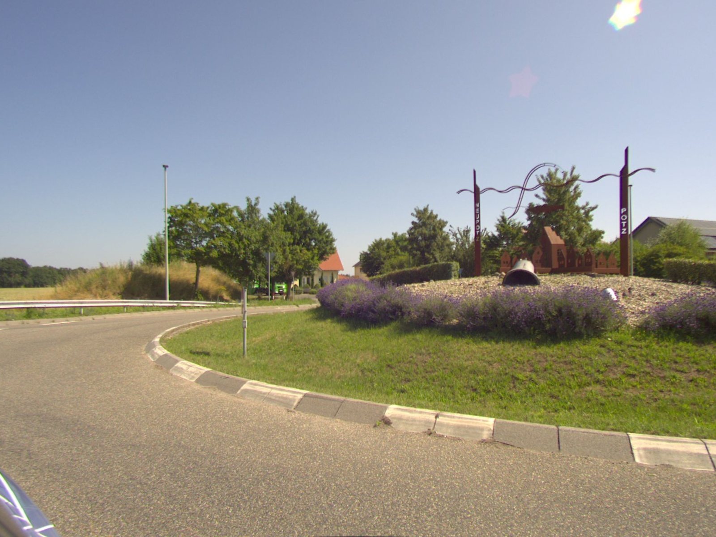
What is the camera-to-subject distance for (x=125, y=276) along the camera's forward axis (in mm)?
32858

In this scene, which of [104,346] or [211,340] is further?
[211,340]

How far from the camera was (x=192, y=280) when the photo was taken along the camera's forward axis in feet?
131

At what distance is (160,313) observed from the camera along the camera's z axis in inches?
911

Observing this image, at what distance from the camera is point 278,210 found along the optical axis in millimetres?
47340

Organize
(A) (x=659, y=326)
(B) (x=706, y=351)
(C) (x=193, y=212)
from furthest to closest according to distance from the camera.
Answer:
(C) (x=193, y=212) → (A) (x=659, y=326) → (B) (x=706, y=351)

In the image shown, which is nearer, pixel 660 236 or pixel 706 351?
pixel 706 351

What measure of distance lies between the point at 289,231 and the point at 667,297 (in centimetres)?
3857

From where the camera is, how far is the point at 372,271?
69.7 metres

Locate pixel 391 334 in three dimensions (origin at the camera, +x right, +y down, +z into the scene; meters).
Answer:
(0.65, 1.22, 8.58)

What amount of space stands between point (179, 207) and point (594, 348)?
108ft

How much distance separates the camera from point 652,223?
46.2 meters

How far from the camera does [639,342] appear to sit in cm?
663

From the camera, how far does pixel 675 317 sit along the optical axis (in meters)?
6.77

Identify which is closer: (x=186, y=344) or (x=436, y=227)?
(x=186, y=344)

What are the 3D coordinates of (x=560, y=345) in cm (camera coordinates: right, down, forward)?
(313, 115, 687)

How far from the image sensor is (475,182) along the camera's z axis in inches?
584

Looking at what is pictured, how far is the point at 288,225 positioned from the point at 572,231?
84.1ft

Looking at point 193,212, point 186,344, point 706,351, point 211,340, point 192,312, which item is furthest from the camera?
point 193,212

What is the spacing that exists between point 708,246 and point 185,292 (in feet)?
141

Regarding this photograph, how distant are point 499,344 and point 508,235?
35268 mm

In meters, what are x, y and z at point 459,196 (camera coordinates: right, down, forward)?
(3.52, -2.42, 15.40)

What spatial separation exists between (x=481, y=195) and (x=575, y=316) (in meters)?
8.39
